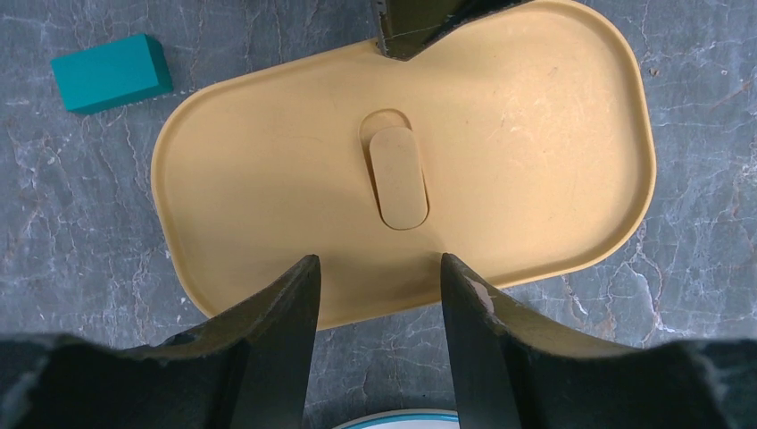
Looking through the camera, the smooth tan oval lid at (516, 100) is about 14.4 cm away.
To center on the teal block at (112, 75), the arm must translate left.
To line the gripper up with the smooth tan oval lid at (516, 100), it needs to move 5.1 cm to the right.
Counting only the direction the gripper points, the teal block at (112, 75) is ahead of the jaw tips by 9.0 cm.
